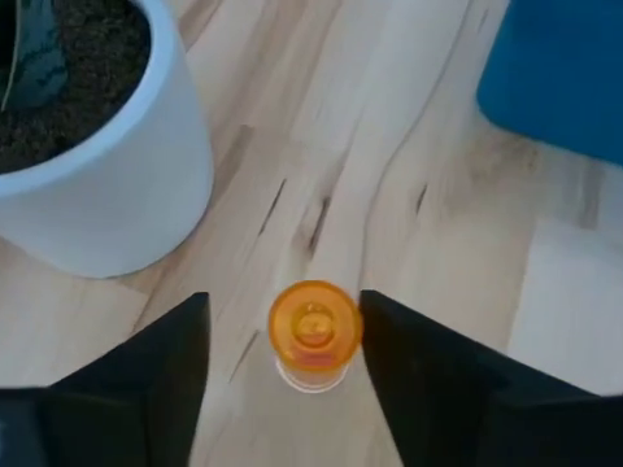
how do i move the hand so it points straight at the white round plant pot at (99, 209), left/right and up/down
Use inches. Move 2.2 inches to the left and 0.8 inches up to align with the white round plant pot.
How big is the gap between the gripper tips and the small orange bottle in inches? Around 0.4 inches, I'd say.
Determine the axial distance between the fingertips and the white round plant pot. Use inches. 1.1 inches along the approach axis.
